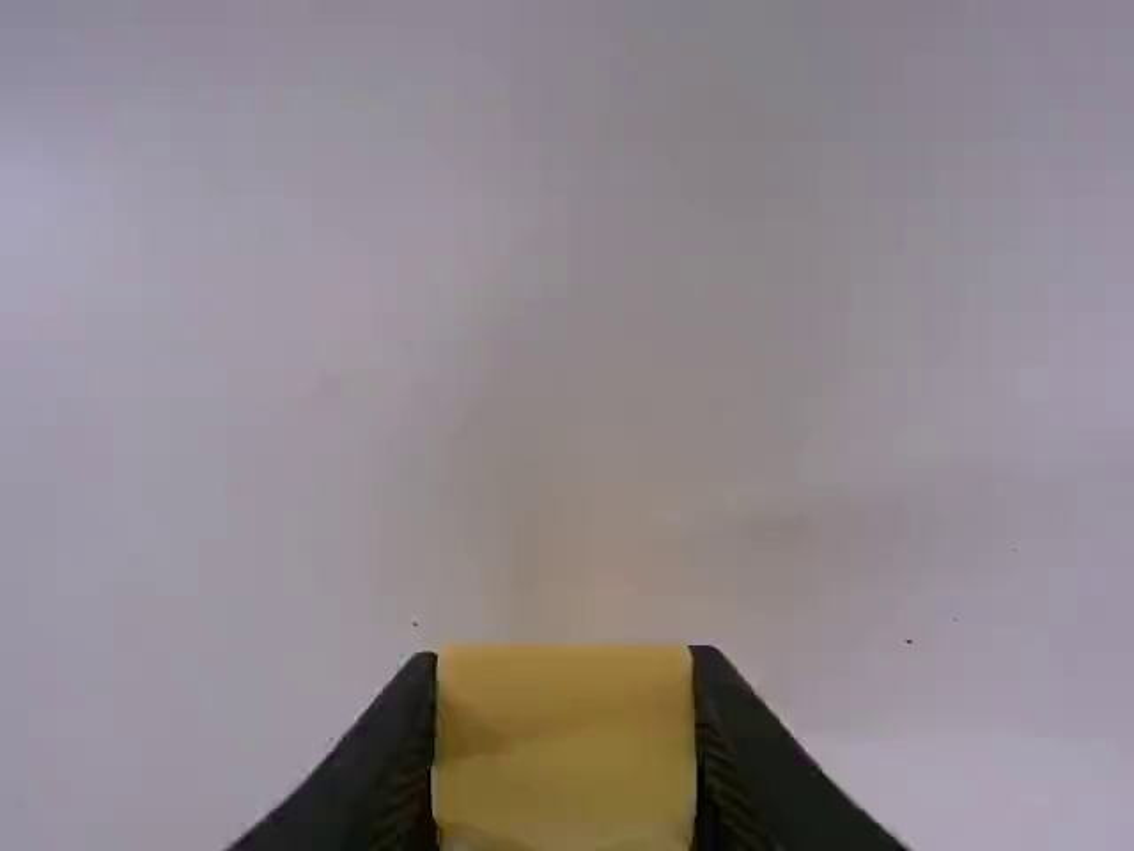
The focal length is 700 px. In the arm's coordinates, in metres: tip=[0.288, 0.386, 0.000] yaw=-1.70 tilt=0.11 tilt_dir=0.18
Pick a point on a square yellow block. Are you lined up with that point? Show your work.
Square yellow block: at (564, 745)
Spot straight below the gripper: (574, 688)
Error right in the image: about -0.001 m
Error up in the image: about 0.001 m
Image right, in the arm's axes = (cos(yaw), sin(yaw)) = (cos(-1.70), sin(-1.70)) = (-0.129, -0.992)
Image up, in the arm's axes = (-sin(yaw), cos(yaw)) = (0.992, -0.129)
Move = error right * image right + error up * image up = -0.001 * (-0.129, -0.992) + 0.001 * (0.992, -0.129) = (0.001, 0.001) m
Target = tip + move = (0.288, 0.386) + (0.001, 0.001) = (0.289, 0.387) m
Distance to move = sqrt(0.001^2 + 0.001^2) = 0.001 m
Lined up (within 0.02 m)? 0.001 < 0.02, so yes
